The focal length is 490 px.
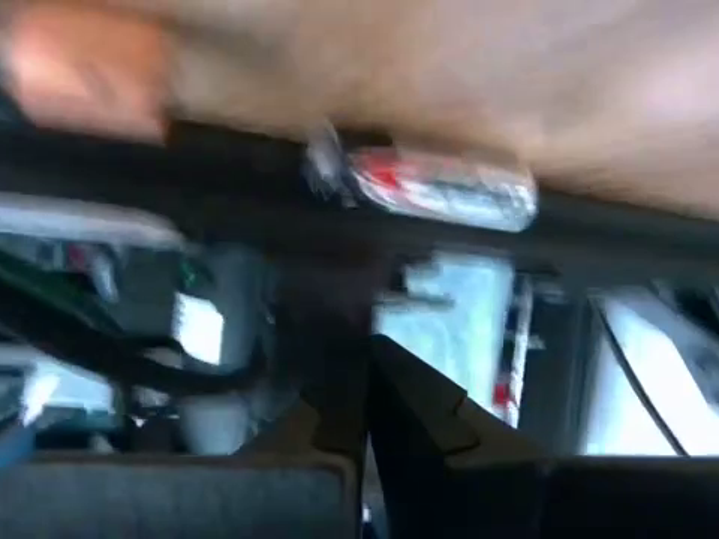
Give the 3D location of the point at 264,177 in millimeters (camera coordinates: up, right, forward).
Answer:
(21, -22, 108)

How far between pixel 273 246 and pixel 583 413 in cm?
265.6

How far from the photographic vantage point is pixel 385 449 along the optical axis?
0.085 m

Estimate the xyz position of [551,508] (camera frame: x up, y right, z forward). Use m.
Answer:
(-0.018, 0.014, 0.037)

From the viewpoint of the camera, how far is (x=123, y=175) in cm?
9.9

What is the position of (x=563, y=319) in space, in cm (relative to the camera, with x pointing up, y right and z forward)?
(-24.7, 99.8, 244.4)

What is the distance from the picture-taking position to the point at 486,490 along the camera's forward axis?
4.7 cm

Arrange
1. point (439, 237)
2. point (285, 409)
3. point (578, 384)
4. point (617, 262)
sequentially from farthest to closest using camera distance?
point (578, 384) > point (617, 262) > point (439, 237) > point (285, 409)

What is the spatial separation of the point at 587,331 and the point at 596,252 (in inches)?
99.81

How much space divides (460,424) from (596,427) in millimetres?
2784

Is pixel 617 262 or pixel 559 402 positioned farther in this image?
pixel 559 402

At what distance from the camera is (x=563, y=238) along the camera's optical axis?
0.466 ft

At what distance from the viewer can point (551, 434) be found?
241.9cm

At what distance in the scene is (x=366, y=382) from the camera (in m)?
0.081

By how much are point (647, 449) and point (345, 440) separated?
2742mm

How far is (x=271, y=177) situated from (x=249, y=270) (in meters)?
0.022

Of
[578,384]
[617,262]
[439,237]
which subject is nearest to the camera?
[439,237]

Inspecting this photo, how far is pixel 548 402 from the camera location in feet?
8.000

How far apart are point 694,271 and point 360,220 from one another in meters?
0.126

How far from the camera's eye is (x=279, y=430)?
62mm

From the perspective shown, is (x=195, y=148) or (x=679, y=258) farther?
(x=679, y=258)

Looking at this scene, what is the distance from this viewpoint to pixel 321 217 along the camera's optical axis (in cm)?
10.9

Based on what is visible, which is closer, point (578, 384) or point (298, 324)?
point (298, 324)
